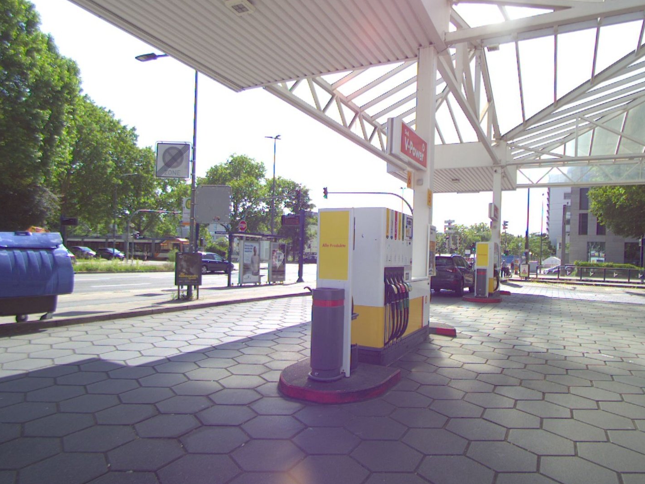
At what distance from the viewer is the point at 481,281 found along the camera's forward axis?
14.4 meters

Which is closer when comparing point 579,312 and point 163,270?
point 579,312

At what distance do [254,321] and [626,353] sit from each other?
21.1ft

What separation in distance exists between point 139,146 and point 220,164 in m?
22.1

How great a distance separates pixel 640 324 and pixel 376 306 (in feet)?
25.1

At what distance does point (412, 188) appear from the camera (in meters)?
7.88

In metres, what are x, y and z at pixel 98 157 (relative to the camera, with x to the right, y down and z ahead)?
(-26.21, -9.51, 52.97)

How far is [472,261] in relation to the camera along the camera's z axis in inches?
578

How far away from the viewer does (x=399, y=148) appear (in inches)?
259

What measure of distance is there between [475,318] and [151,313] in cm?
711

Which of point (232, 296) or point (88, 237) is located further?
point (88, 237)

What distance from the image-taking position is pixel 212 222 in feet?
43.2

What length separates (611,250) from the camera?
68.7 metres

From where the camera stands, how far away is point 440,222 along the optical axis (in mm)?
33118

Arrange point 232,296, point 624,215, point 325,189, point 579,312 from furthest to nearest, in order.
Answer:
point 624,215
point 325,189
point 232,296
point 579,312

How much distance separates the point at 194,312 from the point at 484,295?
364 inches

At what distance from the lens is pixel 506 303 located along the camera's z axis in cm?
1319

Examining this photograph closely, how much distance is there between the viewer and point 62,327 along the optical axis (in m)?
7.65

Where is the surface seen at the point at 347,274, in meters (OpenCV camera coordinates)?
(0.32, 0.39, 5.64)

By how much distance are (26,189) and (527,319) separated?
41.6 meters

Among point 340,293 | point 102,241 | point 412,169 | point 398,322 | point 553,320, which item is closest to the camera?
point 340,293

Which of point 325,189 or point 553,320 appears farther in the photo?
point 325,189

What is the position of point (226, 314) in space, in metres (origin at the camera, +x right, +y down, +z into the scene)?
(-2.07, 1.51, 9.67)
